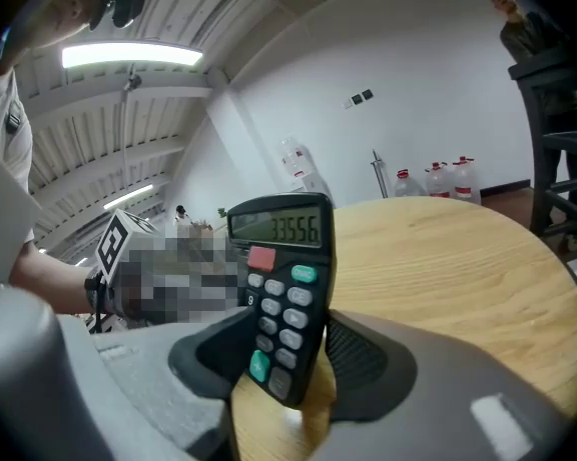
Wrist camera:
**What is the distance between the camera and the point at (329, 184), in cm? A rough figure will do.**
Approximately 168cm.

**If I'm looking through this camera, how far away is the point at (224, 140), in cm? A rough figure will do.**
Approximately 181cm.

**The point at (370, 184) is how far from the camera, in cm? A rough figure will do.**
Approximately 146cm.

